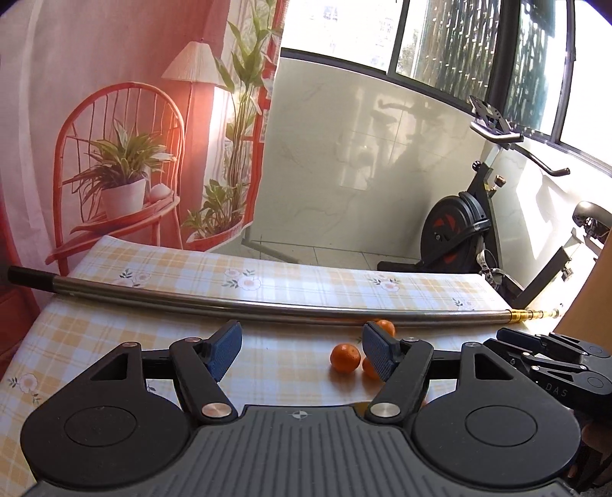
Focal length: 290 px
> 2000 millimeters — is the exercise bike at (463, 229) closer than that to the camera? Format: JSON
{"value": true}
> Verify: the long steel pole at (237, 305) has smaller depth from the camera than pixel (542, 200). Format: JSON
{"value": true}
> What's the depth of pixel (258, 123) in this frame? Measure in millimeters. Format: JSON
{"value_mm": 1052}
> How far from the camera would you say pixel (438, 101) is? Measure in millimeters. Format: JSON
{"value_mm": 1232}
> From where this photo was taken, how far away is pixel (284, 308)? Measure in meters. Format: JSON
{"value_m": 0.387}
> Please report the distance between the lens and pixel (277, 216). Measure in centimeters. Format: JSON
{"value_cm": 147.0}
